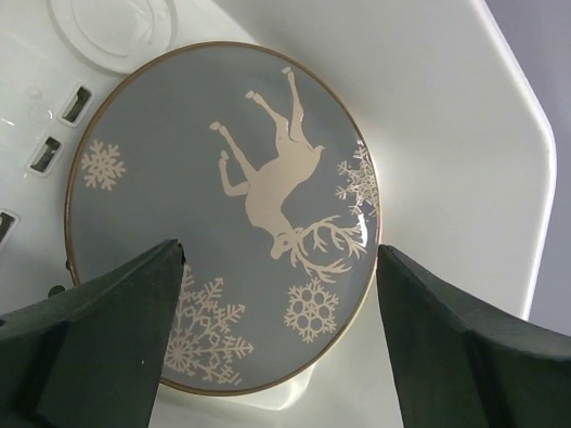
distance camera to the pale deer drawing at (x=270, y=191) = 28.7cm
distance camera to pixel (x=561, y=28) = 25.2cm
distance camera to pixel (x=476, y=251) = 30.8cm
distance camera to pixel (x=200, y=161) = 25.7cm
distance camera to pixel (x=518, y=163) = 30.8cm
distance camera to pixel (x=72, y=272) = 21.2cm
